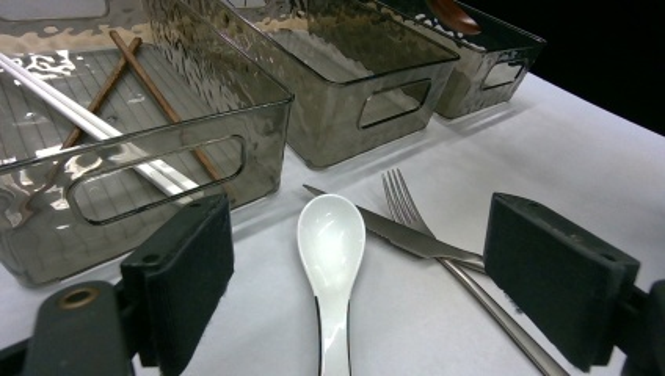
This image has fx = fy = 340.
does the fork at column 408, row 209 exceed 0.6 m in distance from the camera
No.
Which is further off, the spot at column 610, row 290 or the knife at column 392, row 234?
The knife at column 392, row 234.
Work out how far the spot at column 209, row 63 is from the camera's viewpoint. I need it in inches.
Around 10.5 in.
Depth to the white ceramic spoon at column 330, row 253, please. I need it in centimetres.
Around 21.1 cm.
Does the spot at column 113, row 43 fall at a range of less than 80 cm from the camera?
Yes.
